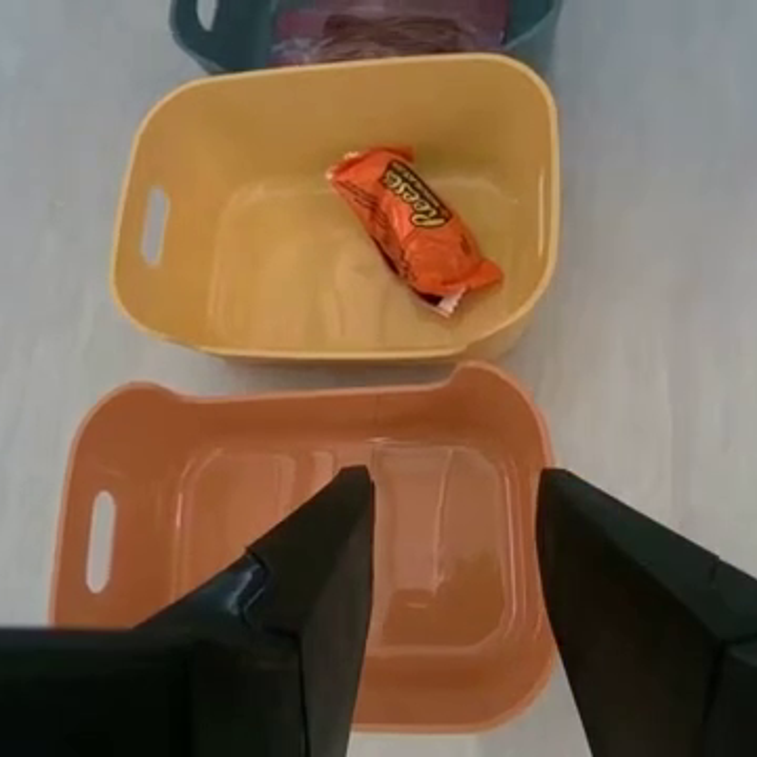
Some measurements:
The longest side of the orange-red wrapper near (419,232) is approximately 0.068 m.
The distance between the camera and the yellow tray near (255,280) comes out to 0.291 m.
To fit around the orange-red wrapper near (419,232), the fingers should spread 0.031 m.
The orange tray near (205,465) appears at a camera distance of 0.269 m.
